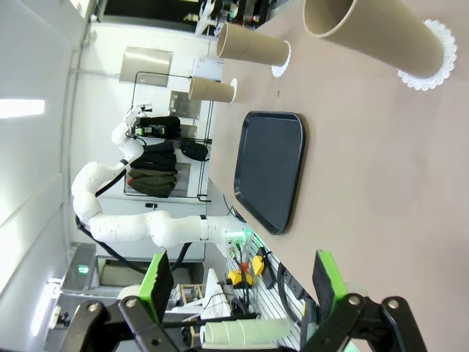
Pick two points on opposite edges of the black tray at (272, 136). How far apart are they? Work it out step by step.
True size ≈ 26.4 cm
Edges: (260, 221), (276, 112)
Size in pixels = √((276 − 260)² + (221 − 112)²) = 110 px
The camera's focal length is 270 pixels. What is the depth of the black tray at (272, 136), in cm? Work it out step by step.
Depth = focal length × true size ÷ size in pixels = 270 × 26.4 ÷ 110 = 64.8 cm
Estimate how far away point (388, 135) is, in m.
0.31
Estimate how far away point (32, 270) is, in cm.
253.7
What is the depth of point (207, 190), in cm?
468.1
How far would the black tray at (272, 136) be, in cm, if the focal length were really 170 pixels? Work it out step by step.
Depth = focal length × true size ÷ size in pixels = 170 × 26.4 ÷ 110 = 40.8 cm
